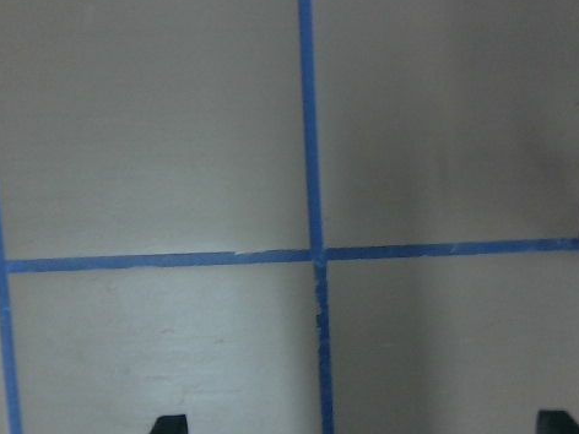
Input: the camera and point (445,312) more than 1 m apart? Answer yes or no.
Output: no
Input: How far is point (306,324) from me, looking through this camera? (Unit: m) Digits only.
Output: 0.441
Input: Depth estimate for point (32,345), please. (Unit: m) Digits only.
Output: 0.443
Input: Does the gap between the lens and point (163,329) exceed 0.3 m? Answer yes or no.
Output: yes
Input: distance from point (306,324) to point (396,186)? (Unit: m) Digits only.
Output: 0.127
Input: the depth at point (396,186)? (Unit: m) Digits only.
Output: 0.432
